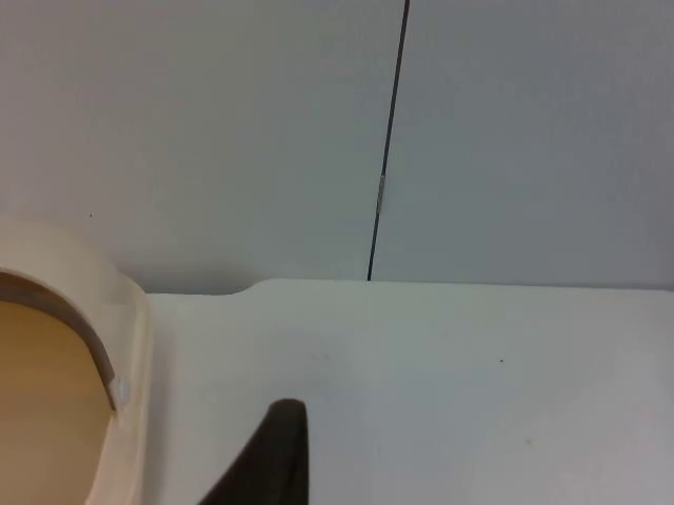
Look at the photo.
Based on this photo, what's the distance between the grey partition wall near (212, 126) and the spot at pixel (633, 418)?
A. 18.5 inches
B. 9.3 inches
A
Find the real distance, not the image one, between the spot at pixel (180, 388) and the spot at pixel (398, 88).
A. 25.8 inches
B. 13.1 inches
B
How far does the spot at pixel (556, 229) sit from the spot at pixel (211, 427)?
A. 9.4 inches
B. 15.5 inches
B
Note to self: check how much farther the spot at pixel (556, 229) is from the camera than the grey partition wall near (212, 126).
A. 2.7 inches
B. 3.9 inches
B
